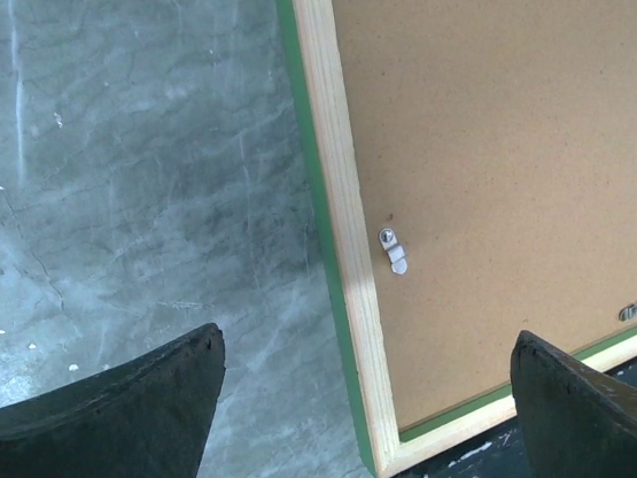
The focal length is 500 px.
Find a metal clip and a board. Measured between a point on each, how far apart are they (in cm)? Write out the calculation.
Metal clip: pixel (387, 236), depth ≈ 23.1 cm
Board: pixel (522, 125), depth ≈ 25.6 cm
Gap in the image plane ≈ 9.2 cm
Depth gap = 25.6 - 23.1 = 2.5 cm
Total distance = sqrt(gap in the image plane^2 + depth gap^2) = sqrt(9.2^2 + 2.5^2) = 9.5 cm
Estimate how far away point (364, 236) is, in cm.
21.3
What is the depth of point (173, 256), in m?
0.194
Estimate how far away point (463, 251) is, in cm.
25.6
